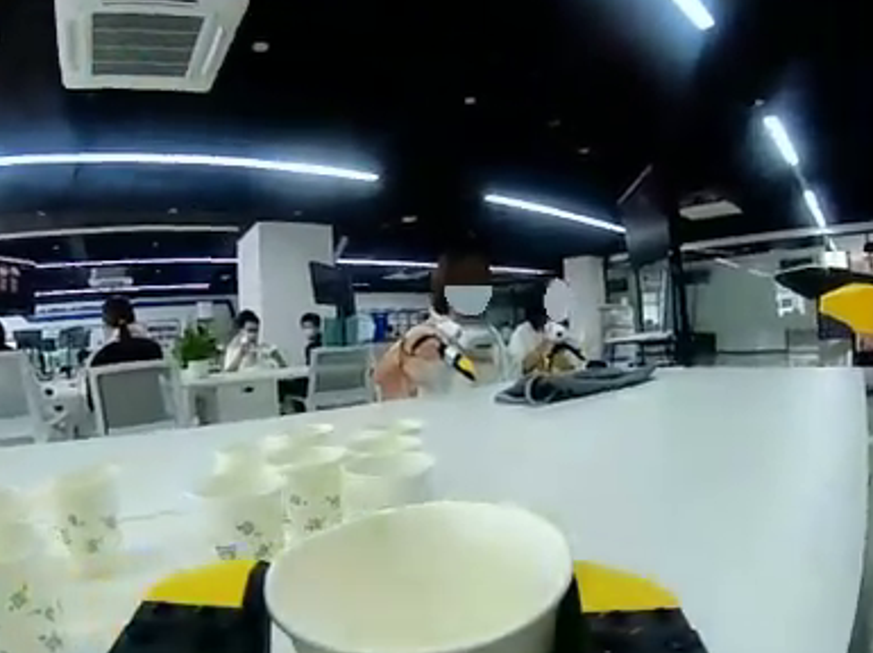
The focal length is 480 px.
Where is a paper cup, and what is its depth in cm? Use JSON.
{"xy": [379, 481], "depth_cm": 32.1}
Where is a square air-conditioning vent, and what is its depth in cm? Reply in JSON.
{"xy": [123, 35], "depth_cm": 160.7}
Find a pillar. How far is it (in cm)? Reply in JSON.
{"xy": [275, 255], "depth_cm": 580.3}
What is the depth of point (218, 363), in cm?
356.0
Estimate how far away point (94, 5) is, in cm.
131.9
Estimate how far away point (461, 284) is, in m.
1.757
